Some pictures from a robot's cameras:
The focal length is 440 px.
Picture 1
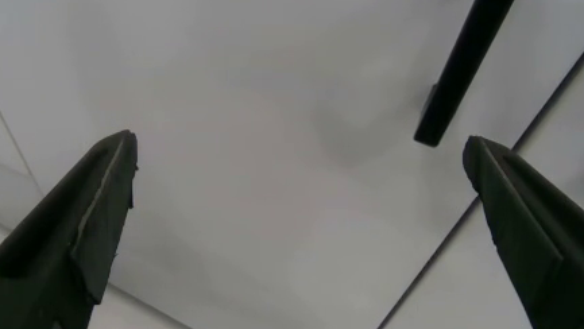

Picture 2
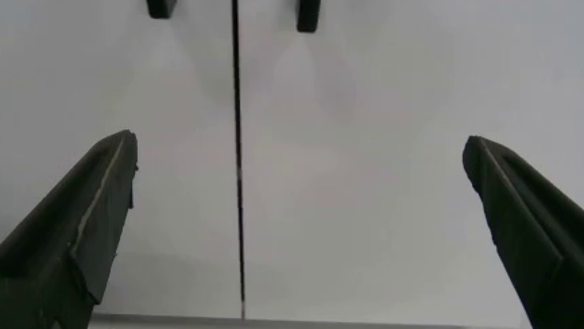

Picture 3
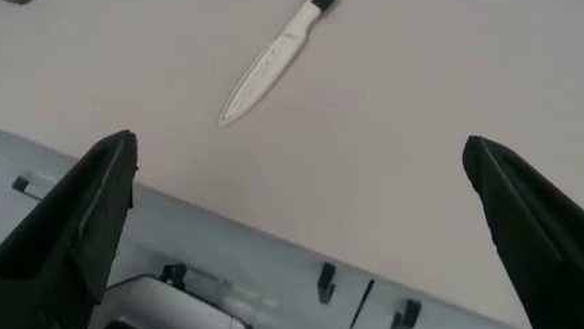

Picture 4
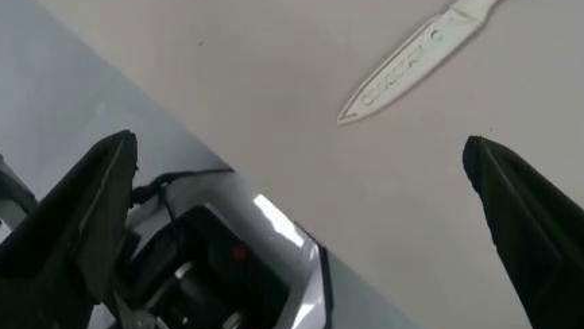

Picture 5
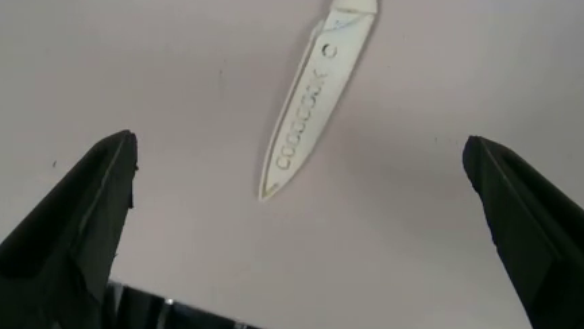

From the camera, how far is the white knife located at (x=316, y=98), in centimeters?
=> 25.0 centimeters
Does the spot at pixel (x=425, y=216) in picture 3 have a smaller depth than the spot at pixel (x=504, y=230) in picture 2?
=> no
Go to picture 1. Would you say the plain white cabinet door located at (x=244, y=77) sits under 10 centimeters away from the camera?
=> no
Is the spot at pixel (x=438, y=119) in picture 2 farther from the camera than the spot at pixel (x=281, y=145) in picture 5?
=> yes
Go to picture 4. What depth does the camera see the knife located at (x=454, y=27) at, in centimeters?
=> 31.8 centimeters
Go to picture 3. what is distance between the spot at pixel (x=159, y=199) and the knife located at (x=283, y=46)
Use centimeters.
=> 17.9 centimeters
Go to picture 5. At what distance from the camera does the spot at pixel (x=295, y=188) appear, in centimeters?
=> 25.6 centimeters
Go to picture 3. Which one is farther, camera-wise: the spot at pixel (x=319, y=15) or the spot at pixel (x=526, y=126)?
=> the spot at pixel (x=319, y=15)
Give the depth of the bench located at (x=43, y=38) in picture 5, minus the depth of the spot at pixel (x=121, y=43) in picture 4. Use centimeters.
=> -11.0 centimeters
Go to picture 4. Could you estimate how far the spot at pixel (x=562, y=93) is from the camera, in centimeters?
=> 29.8 centimeters
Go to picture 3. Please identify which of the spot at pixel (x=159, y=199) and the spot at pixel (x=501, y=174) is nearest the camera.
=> the spot at pixel (x=501, y=174)
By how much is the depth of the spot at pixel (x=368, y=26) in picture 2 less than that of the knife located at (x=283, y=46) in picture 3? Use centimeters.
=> 16.9 centimeters
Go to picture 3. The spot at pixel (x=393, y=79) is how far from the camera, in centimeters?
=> 38.7 centimeters
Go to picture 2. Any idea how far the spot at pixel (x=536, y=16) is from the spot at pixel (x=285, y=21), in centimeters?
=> 13.2 centimeters
